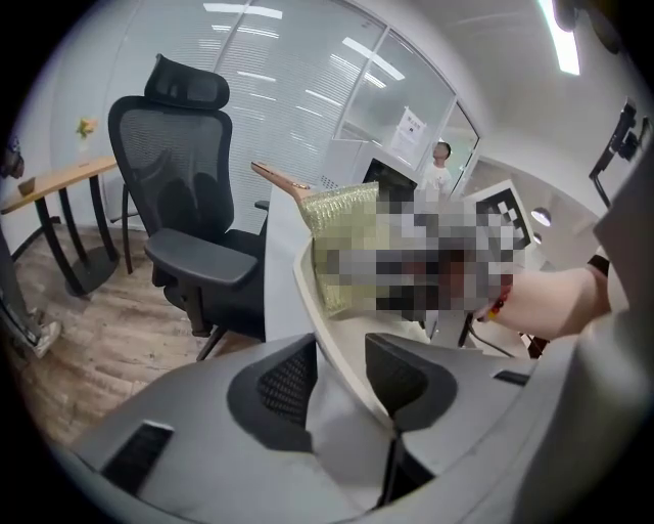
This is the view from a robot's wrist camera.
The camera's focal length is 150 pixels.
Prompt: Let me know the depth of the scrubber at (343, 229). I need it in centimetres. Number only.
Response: 14.1

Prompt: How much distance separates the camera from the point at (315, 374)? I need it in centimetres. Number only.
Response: 9.9

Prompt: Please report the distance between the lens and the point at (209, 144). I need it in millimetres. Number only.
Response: 427

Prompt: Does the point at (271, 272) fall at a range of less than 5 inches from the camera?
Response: No.

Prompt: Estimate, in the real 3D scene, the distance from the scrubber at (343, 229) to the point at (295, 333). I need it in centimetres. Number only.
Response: 11.6

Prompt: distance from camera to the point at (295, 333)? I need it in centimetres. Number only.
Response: 14.9

